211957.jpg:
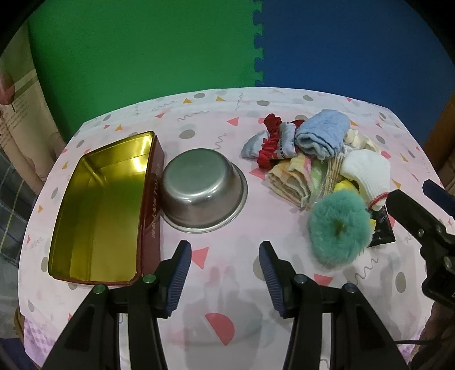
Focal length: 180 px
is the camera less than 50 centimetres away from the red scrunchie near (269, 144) yes
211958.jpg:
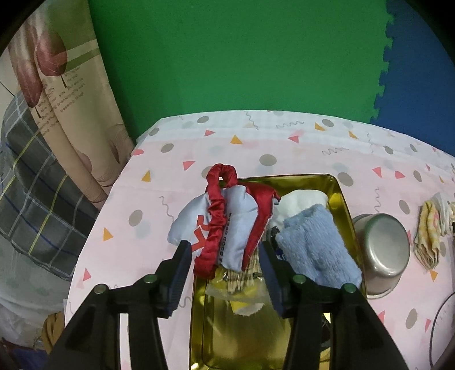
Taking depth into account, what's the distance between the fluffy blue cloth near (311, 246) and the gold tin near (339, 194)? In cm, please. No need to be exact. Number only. 10
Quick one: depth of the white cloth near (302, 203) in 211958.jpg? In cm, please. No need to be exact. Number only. 20
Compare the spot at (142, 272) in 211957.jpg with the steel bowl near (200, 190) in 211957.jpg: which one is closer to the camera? spot at (142, 272) in 211957.jpg
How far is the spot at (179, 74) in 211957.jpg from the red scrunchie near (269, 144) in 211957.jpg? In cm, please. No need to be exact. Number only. 36
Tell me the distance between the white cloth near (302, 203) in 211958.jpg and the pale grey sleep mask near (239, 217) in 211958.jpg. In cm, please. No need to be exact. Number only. 10
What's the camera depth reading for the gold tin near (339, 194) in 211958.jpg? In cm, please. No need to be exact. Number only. 19
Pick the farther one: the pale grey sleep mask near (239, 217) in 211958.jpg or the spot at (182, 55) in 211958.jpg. spot at (182, 55) in 211958.jpg
